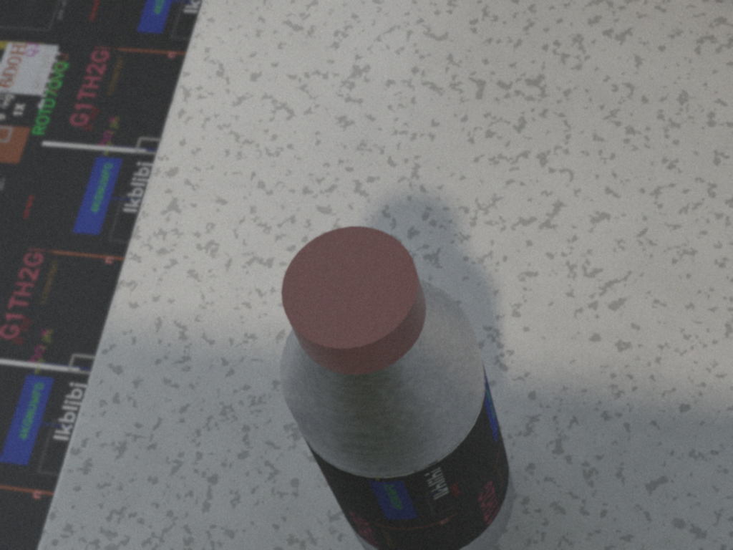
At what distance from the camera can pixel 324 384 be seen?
0.370 meters

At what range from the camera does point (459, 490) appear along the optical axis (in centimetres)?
41.0

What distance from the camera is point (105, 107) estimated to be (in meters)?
1.511

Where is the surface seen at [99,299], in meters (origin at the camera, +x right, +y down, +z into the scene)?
(-0.228, 0.021, 1.413)

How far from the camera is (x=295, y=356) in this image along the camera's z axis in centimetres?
37.7

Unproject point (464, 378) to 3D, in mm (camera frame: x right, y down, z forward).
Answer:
(23, 24, 380)

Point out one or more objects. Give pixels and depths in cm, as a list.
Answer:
- bottle (392, 397): 36.8 cm

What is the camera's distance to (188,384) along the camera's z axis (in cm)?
49.5

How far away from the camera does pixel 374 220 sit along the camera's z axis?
0.512 m

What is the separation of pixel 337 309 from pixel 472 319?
140mm

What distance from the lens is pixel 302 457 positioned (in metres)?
0.477

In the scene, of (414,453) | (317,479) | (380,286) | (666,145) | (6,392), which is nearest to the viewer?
(380,286)

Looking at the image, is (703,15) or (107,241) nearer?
(703,15)

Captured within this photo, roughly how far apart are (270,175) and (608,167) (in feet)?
0.350

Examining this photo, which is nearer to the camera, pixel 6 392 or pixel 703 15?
pixel 703 15

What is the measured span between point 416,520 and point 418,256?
0.363 ft

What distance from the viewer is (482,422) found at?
39.9cm

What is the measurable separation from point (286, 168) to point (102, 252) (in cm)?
93.1
